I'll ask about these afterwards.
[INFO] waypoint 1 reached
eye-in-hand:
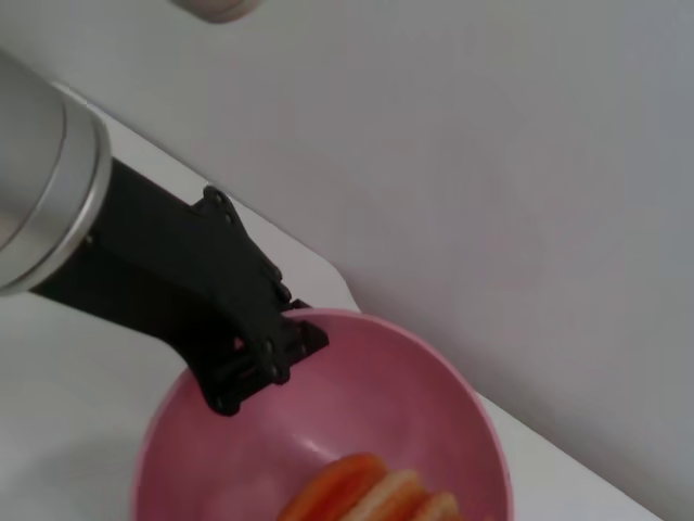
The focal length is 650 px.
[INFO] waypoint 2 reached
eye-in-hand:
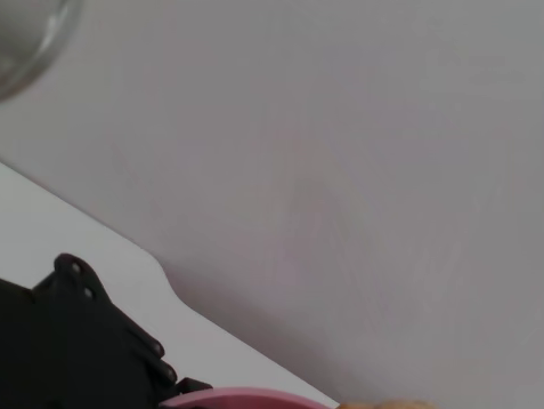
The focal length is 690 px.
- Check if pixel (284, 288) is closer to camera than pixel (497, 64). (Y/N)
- N
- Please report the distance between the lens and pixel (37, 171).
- The camera is separated from pixel (37, 171) by 540 millimetres.
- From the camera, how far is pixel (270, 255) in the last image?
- The camera is separated from pixel (270, 255) in the last image by 446 millimetres.
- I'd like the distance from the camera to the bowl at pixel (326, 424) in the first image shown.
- The scene depth at the bowl at pixel (326, 424) in the first image shown is 329 millimetres.
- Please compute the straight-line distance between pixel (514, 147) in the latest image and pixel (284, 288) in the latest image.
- The actual distance between pixel (514, 147) in the latest image and pixel (284, 288) in the latest image is close to 179 millimetres.
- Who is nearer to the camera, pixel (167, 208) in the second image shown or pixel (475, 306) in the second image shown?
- In the depth comparison of pixel (167, 208) in the second image shown and pixel (475, 306) in the second image shown, the closer one is pixel (475, 306) in the second image shown.
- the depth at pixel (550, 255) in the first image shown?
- Looking through the camera, pixel (550, 255) in the first image shown is about 399 millimetres away.
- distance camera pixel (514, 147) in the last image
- Pixel (514, 147) in the last image appears at a camera distance of 335 millimetres.
